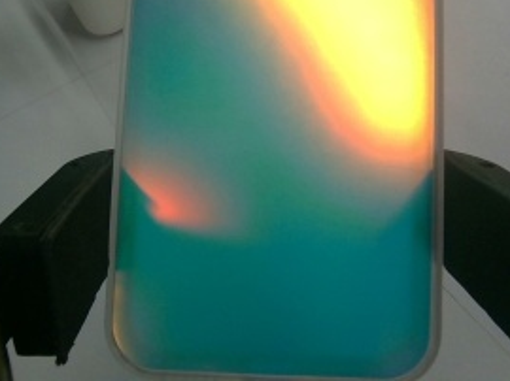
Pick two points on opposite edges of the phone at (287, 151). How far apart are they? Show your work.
Physical size ≈ 6.4 cm
Opposite edges: (115, 149), (434, 154)
Size in the image = √((434 - 115)² + (154 - 149)²) = 319 px
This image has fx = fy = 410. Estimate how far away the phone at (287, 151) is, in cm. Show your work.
Distance from the camera = focal length × physical size / size in the image = 410 × 6.4 / 319 = 8.2 cm
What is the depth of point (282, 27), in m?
0.084
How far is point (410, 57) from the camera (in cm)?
8.4
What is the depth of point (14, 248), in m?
0.061
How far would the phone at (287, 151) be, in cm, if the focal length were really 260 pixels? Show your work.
Distance from the camera = focal length × physical size / size in the image = 260 × 6.4 / 319 = 5.2 cm
